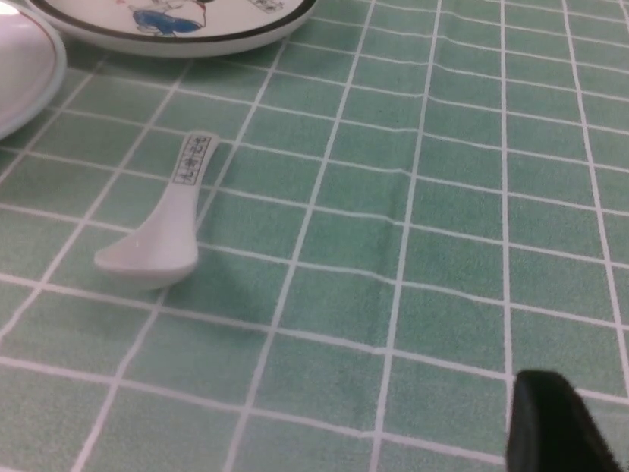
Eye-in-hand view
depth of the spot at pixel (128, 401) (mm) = 252
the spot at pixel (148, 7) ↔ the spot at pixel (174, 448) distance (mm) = 319
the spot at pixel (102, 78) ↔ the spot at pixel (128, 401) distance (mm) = 221
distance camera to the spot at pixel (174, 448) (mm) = 240
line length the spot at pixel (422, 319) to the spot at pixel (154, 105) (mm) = 199
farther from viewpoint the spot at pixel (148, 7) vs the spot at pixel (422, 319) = spot at pixel (148, 7)
